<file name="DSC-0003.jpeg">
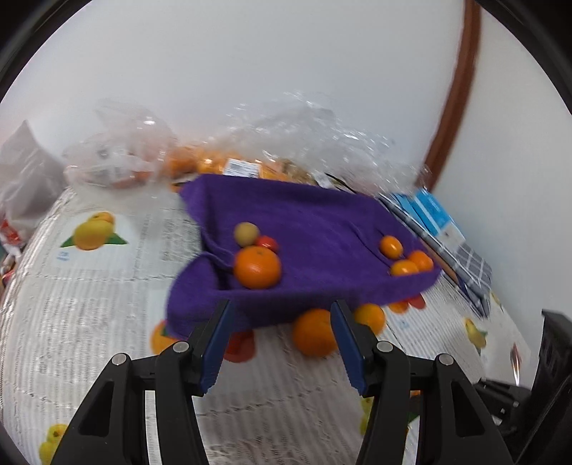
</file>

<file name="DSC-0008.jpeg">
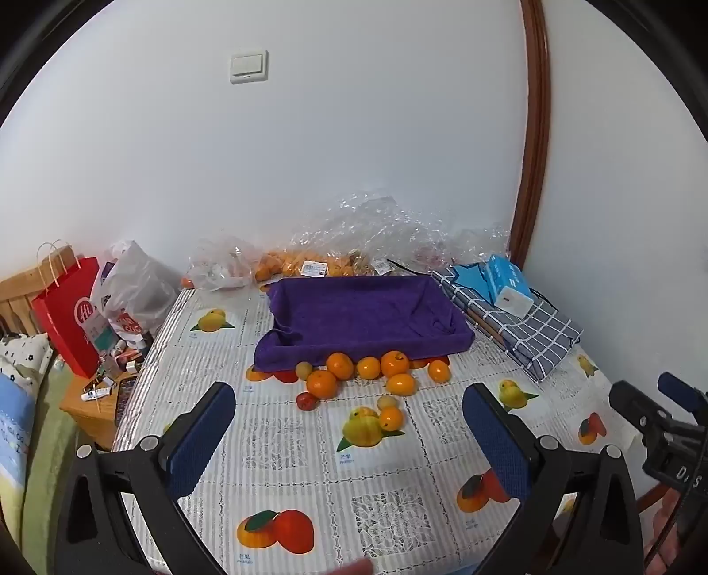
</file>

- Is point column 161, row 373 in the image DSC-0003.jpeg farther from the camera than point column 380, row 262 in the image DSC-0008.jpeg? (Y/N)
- N
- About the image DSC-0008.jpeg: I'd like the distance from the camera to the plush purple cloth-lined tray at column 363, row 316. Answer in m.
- Approx. 0.513 metres
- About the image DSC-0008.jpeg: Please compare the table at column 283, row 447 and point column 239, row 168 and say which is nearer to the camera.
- The table at column 283, row 447
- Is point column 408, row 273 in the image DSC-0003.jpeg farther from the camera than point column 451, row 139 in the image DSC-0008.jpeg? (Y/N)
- N
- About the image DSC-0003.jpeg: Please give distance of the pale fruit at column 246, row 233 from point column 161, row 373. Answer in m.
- Approx. 0.176 metres
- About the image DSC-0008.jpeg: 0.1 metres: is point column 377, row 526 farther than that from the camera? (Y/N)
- Y
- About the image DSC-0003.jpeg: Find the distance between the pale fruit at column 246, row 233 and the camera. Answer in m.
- Approx. 0.224 metres
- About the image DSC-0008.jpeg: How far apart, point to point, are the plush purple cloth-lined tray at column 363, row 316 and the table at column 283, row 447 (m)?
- Approx. 0.288 metres
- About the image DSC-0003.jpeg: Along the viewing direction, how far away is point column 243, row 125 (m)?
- Approx. 0.382 metres
